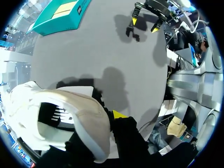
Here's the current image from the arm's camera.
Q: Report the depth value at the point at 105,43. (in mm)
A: 340 millimeters
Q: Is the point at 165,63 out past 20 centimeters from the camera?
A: yes
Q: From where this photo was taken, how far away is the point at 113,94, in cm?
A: 37.2 centimeters
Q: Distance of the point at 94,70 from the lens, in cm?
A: 35.1 centimeters
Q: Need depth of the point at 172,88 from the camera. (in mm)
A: 577 millimeters
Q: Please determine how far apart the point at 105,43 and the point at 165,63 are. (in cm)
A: 40.8 centimeters
